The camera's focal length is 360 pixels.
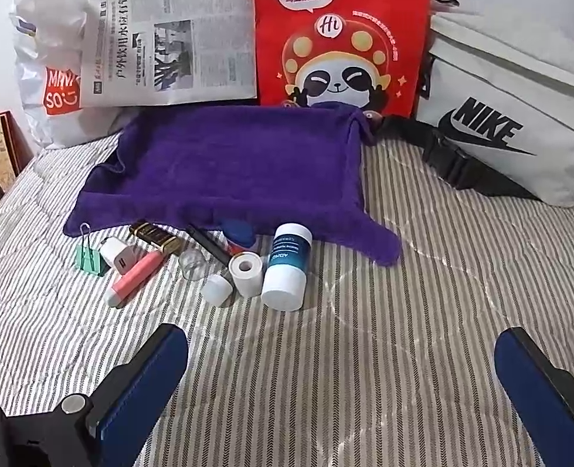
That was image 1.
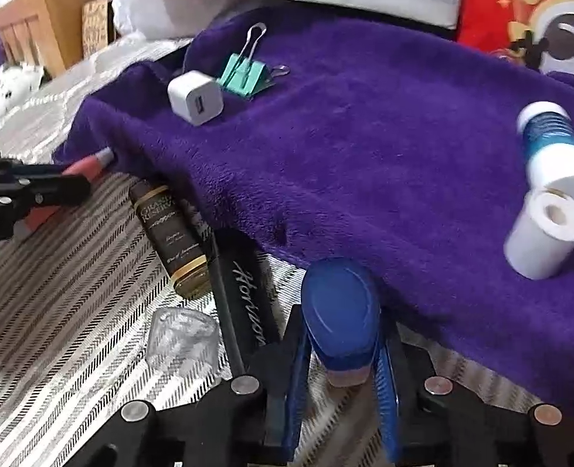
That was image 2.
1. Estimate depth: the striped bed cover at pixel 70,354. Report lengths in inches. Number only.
5.3
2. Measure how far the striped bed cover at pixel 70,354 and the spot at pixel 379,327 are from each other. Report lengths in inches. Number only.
5.3
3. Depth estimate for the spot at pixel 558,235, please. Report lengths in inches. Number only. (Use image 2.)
4.3
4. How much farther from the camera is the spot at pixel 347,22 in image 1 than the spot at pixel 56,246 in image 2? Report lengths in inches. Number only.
8.8
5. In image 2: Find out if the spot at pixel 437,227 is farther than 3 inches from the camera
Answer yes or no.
yes
